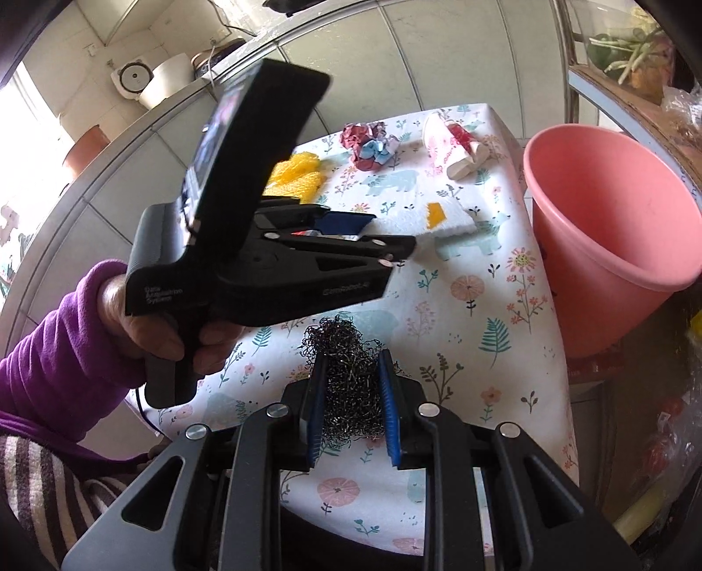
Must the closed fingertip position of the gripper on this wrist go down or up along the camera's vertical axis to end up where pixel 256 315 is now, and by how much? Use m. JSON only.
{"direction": "up", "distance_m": 0.026}

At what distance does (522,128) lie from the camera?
2.545ft

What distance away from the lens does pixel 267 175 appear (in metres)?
0.09

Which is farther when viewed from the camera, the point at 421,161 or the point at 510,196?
the point at 421,161

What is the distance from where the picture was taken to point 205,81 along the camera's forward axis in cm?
75.8

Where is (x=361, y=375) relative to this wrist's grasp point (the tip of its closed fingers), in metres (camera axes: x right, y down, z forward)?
(0.003, 0.003, -0.009)

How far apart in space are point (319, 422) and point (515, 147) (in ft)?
1.38

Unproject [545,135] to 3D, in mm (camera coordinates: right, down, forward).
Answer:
(209, -168, 201)

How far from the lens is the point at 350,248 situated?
0.14 meters

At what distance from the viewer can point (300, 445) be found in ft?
0.23

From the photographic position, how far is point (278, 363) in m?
0.20

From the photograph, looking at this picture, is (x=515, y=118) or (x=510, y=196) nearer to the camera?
(x=510, y=196)

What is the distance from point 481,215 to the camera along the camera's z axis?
0.649 feet

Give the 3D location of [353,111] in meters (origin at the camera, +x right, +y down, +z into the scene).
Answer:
(0.005, -0.698, 0.896)

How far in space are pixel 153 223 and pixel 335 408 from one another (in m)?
0.12

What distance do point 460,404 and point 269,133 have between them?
15.6 cm

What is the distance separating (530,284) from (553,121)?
43.34 inches

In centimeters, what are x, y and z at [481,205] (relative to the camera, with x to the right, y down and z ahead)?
(11.0, -7.1, 20.3)

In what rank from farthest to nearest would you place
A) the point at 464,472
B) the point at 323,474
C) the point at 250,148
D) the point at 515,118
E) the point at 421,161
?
1. the point at 515,118
2. the point at 421,161
3. the point at 323,474
4. the point at 250,148
5. the point at 464,472

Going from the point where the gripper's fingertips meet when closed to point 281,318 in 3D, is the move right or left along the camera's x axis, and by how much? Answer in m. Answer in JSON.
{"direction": "left", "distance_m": 0.030}

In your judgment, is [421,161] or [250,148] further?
[421,161]

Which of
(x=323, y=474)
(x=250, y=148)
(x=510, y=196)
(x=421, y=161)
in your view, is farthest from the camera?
(x=421, y=161)

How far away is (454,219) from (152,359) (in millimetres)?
221

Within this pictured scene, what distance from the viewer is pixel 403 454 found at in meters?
0.07

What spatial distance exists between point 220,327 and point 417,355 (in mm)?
113

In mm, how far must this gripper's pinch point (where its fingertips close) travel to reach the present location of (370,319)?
63

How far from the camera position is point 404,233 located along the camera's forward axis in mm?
198
